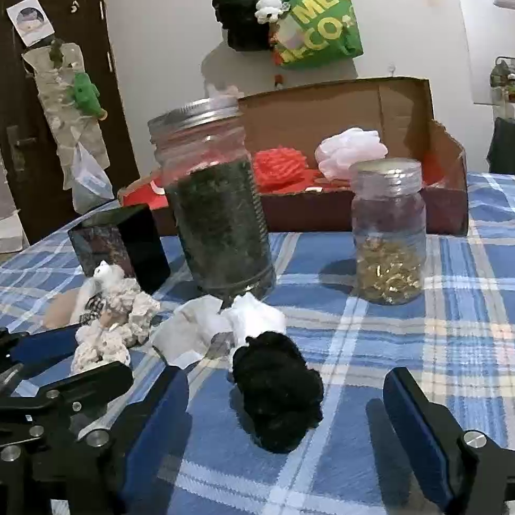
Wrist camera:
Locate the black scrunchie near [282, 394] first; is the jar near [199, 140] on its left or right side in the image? Left.
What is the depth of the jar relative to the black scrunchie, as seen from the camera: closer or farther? Farther.
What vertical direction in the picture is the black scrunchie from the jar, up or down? Down.
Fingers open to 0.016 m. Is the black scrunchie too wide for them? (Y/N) Y.
